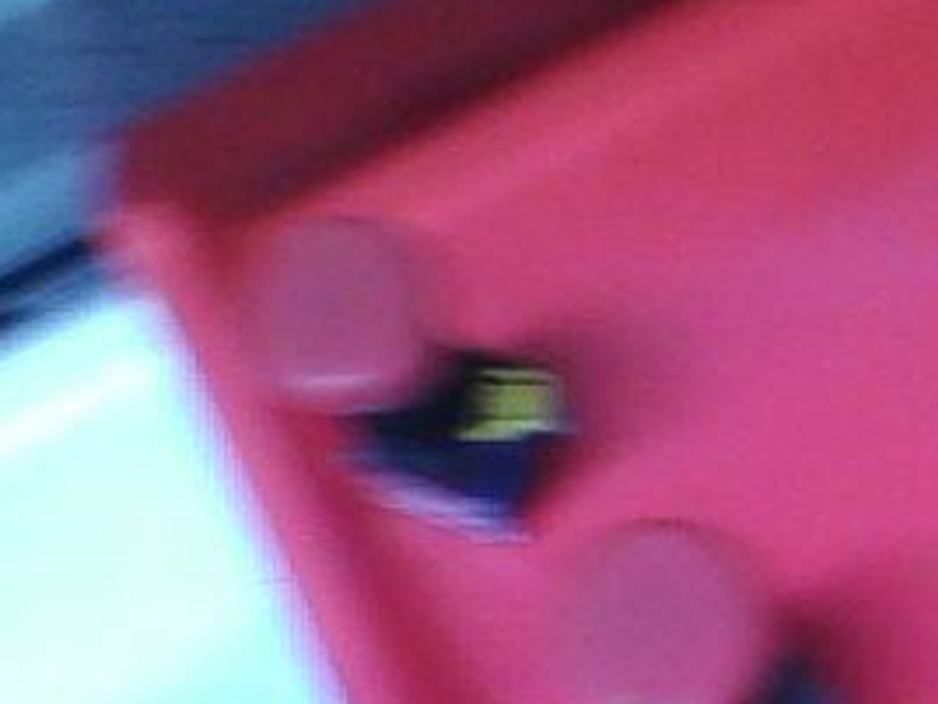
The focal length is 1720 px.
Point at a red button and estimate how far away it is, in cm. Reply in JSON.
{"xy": [673, 628], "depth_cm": 27.7}
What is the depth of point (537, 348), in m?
0.39
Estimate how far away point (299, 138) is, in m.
0.39
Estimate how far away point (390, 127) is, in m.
0.41
